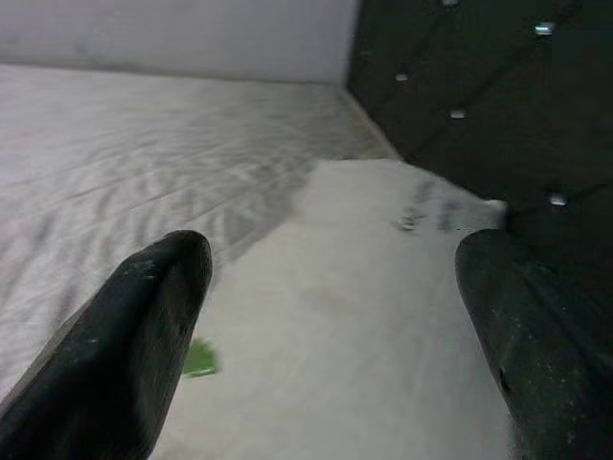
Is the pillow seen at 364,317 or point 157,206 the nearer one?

The pillow seen at 364,317

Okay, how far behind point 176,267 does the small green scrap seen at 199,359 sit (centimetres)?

24.3 centimeters

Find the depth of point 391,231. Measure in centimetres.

43.3 centimeters

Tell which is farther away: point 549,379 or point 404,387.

Point 404,387

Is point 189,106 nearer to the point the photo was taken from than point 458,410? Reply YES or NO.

NO

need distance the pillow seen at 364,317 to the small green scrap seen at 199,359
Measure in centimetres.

14.3 centimeters

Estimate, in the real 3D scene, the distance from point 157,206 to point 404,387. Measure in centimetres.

54.2 centimeters

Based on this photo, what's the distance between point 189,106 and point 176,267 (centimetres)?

104.7 centimeters

